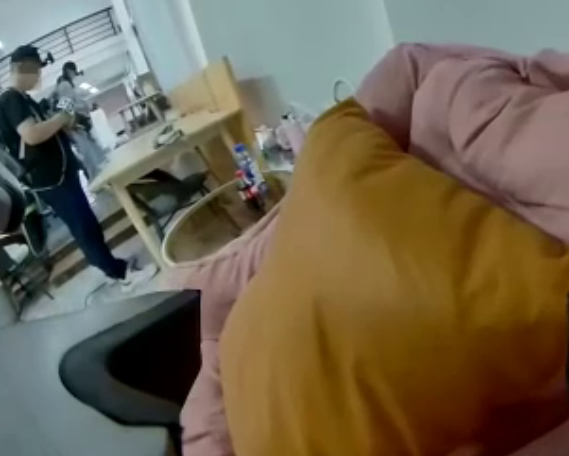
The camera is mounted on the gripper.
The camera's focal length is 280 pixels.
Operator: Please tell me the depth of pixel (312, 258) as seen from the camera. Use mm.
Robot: 221 mm
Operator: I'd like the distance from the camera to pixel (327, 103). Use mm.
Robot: 1184 mm
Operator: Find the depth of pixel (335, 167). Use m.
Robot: 0.247 m
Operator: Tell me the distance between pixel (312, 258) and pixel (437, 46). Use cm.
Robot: 32.5 cm
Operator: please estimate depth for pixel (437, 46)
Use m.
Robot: 0.291 m
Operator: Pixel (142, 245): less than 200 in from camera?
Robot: Yep
